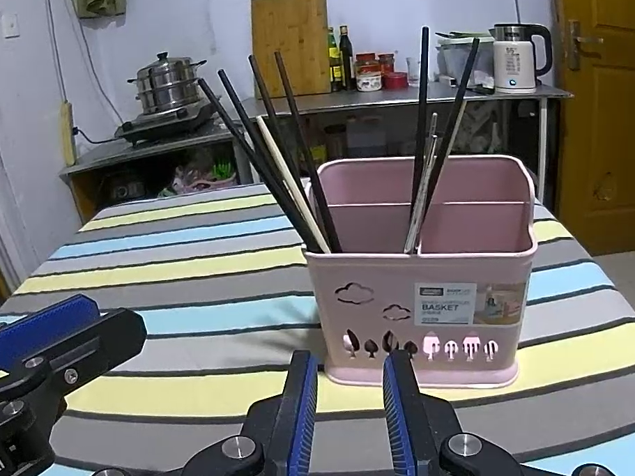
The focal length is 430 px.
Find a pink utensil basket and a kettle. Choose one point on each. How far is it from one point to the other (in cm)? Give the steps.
Pink utensil basket: pixel (452, 304), depth ≈ 26.1 cm
Kettle: pixel (514, 39), depth ≈ 118.3 cm
Difference in the image plane ≈ 87.6 cm
Depth difference = 118.3 - 26.1 = 92.2 cm
Straight-line distance = √(difference in the image plane² + depth difference²) = √(87.6² + 92.2²) = 127.2 cm
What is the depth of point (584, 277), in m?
0.38
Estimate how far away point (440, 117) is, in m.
1.64
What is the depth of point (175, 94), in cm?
138.7
